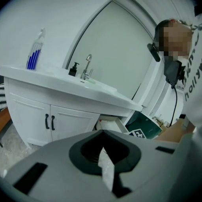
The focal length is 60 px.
Between the surface at column 52, row 79 and the faucet at column 87, row 66, the more distant from the lens is the faucet at column 87, row 66.
Between the surface at column 97, row 113 and the surface at column 129, row 98, the more distant from the lens is the surface at column 129, row 98.
Between the surface at column 62, row 87 and the surface at column 107, row 48, the more distant from the lens is the surface at column 107, row 48.
Between the surface at column 98, row 64 and the surface at column 111, row 103, the more distant from the lens is the surface at column 98, row 64.
Straight-line distance, the faucet at column 87, row 66 to the surface at column 97, row 113: 502 millimeters.
